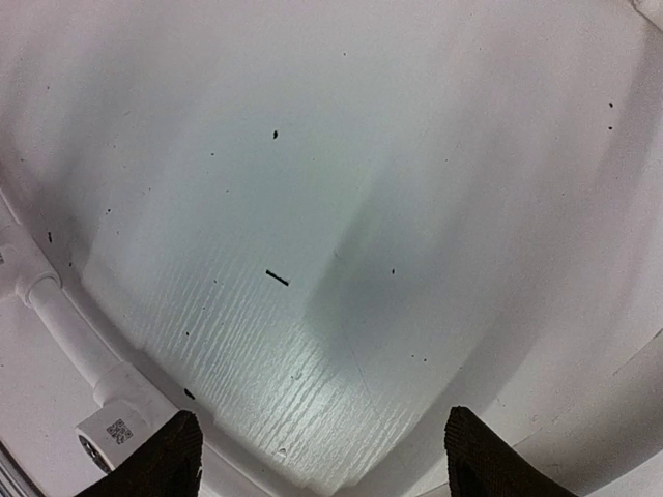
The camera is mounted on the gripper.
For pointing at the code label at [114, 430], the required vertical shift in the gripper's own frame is down.
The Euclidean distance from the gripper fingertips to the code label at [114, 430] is 11.8 centimeters.
